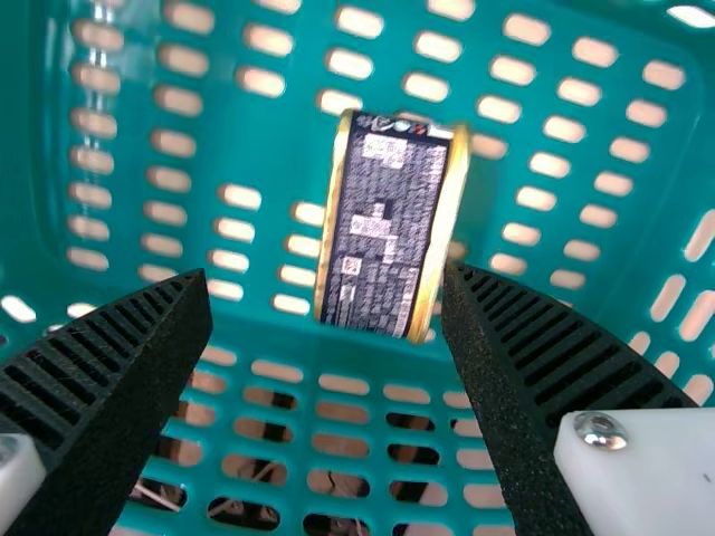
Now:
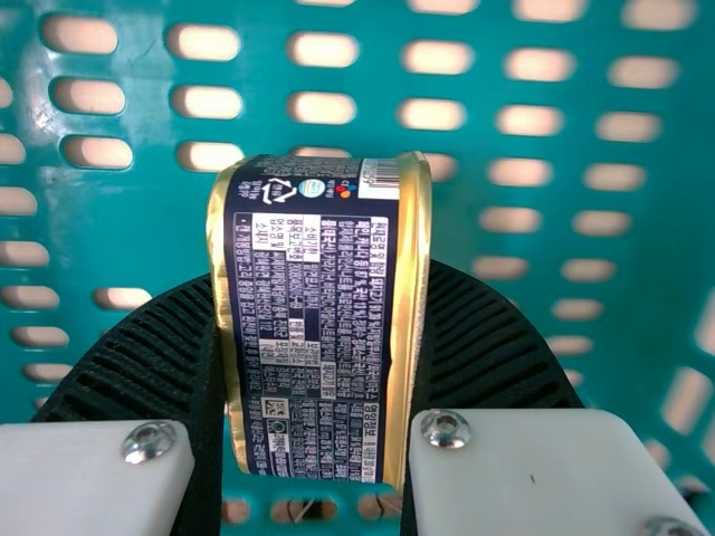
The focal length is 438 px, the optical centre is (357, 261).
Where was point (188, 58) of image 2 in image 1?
[344, 29]
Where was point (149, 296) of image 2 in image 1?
[258, 198]
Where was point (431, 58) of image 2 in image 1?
[509, 70]
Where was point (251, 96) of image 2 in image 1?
[380, 67]
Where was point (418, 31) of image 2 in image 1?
[505, 50]
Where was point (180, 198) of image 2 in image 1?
[307, 127]
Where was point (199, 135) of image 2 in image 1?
[336, 85]
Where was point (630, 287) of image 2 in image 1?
[606, 268]
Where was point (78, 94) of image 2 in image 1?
[260, 34]
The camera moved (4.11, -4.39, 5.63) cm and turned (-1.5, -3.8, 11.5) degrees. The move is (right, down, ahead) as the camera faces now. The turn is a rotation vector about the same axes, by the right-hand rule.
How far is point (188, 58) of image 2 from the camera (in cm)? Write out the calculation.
In image 1: (344, 29)
Lens distortion: small
Corrected for the turn = (344, 29) rotated by (1.5, 3.8, -11.5) degrees = (325, 19)
Parallax in x = 325 - 188 = 137 px
Pixels from centre = 325 - 357 = -32 px
Depth = (focal length * move right - pixels from centre * move ahead) / parallax = (438 * 4.11 - (-32) * 5.63) / 137 = (1800.18 - (-180.16)) / 137 = 1980.34 / 137 = 14.5 cm
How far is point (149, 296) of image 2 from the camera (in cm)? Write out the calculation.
In image 1: (258, 198)
Lens distortion: small
Corrected for the turn = (258, 198) rotated by (1.5, 3.8, -11.5) degrees = (276, 205)
Parallax in x = 276 - 149 = 127 px
Pixels from centre = 276 - 357 = -81 px
Depth = (focal length * move right - pixels from centre * move ahead) / parallax = (438 * 4.11 - (-81) * 5.63) / 127 = (1800.18 - (-456.03)) / 127 = 2256.21 / 127 = 17.8 cm
